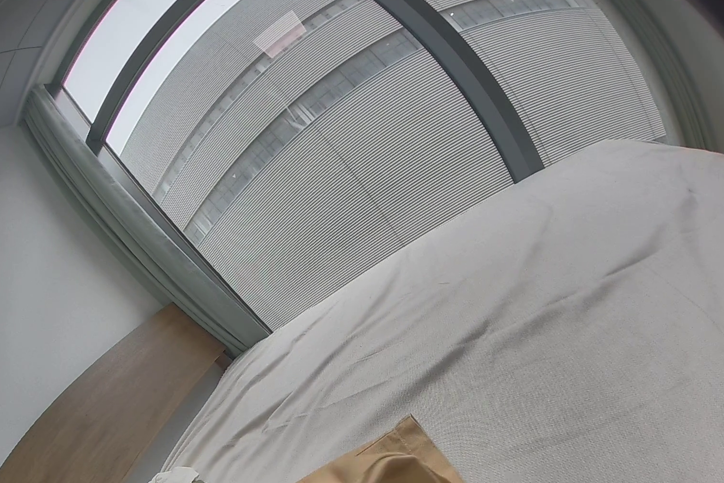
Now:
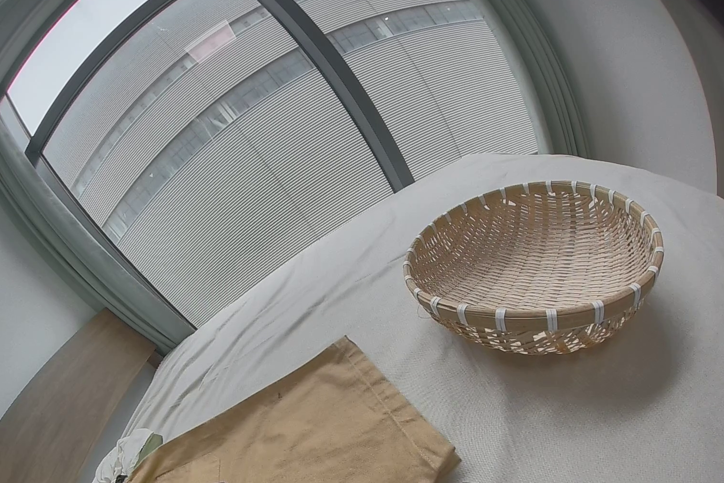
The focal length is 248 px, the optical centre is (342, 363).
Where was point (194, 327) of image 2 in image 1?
[269, 331]
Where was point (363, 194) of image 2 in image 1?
[477, 186]
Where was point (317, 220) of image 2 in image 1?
[421, 211]
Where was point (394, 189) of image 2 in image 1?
[517, 178]
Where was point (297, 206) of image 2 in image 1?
[397, 194]
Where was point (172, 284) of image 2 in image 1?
[246, 281]
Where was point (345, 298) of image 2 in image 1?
[538, 335]
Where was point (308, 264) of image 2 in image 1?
[422, 264]
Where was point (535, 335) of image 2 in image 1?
out of view
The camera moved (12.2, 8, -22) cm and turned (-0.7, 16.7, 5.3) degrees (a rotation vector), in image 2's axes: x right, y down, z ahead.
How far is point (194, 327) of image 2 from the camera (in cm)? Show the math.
In image 1: (269, 331)
Lens distortion: too large to triangulate
Depth ≈ 134.7 cm
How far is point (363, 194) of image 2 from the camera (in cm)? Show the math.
In image 1: (477, 186)
Lens distortion: too large to triangulate
Depth ≈ 109.0 cm
